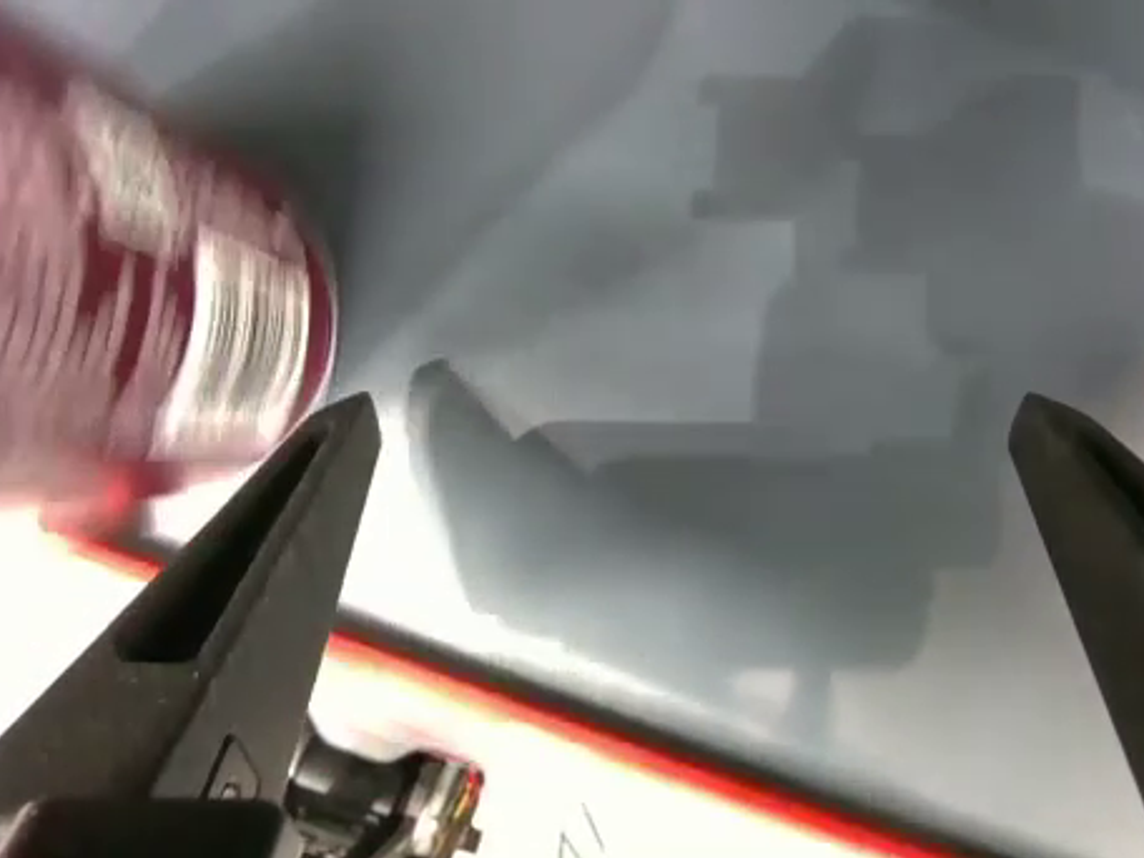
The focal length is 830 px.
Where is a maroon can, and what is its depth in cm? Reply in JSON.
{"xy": [51, 277], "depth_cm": 8.7}
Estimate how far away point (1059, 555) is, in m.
0.12
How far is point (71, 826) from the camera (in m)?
0.06
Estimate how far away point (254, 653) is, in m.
0.09
